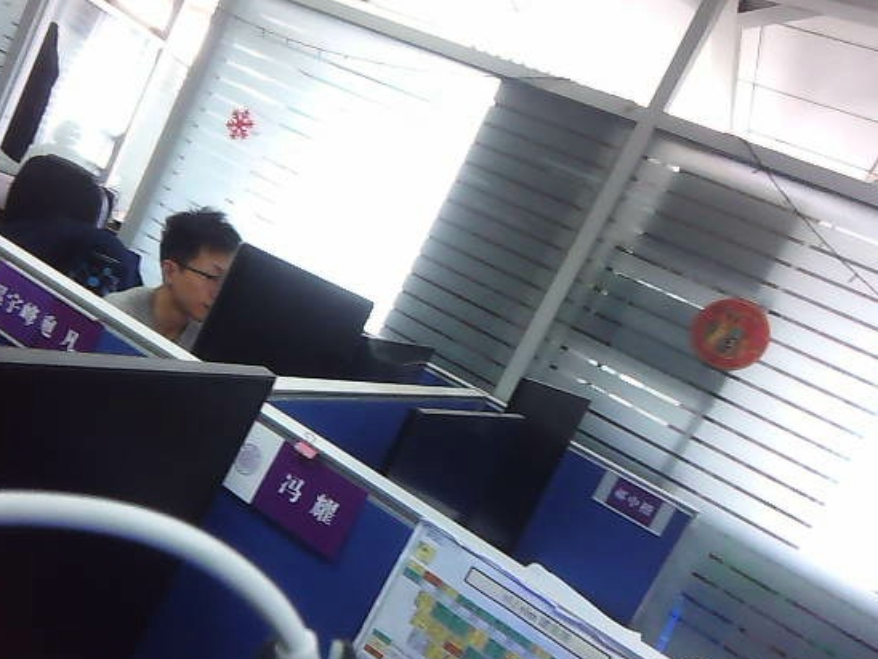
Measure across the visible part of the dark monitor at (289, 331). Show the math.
True size ~ 28.0 cm
Edge pixels: (216, 297), (349, 359)
Size in pixels = sqrt((349 - 216)**2 + (359 - 297)**2) = 147 px
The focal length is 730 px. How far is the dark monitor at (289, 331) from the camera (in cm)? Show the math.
Distance = focal length * true size / size in pixels = 730 * 28.0 / 147 = 139.0 cm
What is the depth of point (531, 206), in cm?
194.2
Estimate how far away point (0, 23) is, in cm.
251.3
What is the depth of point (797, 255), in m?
1.706
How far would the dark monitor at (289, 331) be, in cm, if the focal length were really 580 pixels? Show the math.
Distance = focal length * true size / size in pixels = 580 * 28.0 / 147 = 110.5 cm
